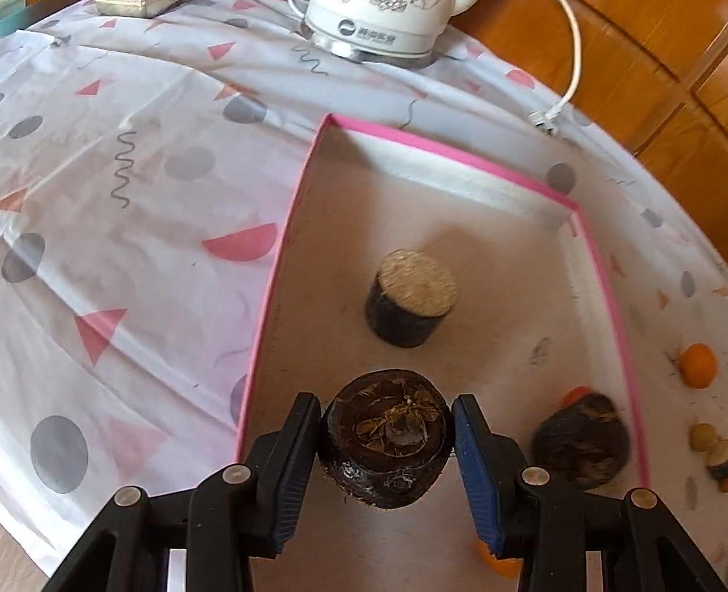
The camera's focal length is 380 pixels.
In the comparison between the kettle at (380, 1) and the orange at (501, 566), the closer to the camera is the orange.
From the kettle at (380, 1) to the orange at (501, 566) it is 16 inches.
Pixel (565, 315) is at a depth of 8 inches.
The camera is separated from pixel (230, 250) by 7 inches.
